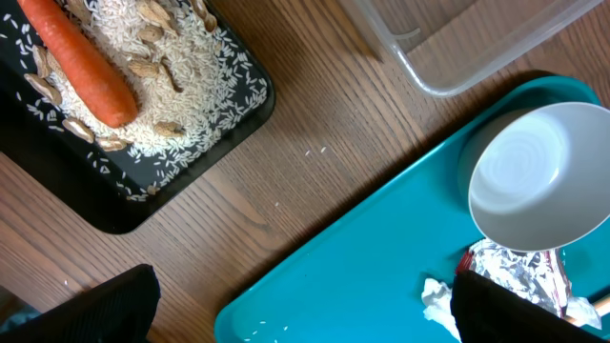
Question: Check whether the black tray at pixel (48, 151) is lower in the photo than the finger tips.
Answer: no

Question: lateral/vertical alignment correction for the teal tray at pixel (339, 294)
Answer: 35 millimetres right, then 182 millimetres down

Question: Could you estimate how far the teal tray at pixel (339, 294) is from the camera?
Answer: 319 millimetres

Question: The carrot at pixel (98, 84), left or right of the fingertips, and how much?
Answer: 145 millimetres left

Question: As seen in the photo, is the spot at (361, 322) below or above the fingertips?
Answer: below

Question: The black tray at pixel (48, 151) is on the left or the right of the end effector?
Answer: left

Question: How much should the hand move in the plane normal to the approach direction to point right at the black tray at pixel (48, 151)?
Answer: 207 millimetres left, then 22 millimetres down

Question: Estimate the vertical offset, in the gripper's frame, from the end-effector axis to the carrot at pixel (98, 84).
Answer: 33 millimetres up

